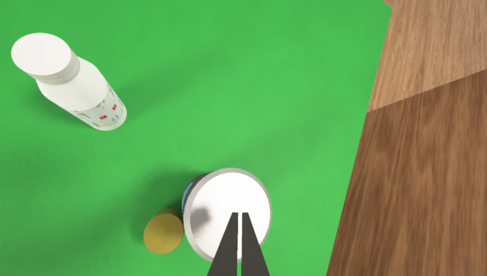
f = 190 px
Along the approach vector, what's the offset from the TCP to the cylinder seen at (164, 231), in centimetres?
7.3 centimetres
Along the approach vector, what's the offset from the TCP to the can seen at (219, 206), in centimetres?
2.7 centimetres
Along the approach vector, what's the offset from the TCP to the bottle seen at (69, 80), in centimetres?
4.8 centimetres
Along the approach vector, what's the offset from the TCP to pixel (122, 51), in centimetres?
17.9 centimetres
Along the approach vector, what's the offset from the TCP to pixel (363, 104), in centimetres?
28.3 centimetres
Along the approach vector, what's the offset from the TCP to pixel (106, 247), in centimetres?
8.4 centimetres
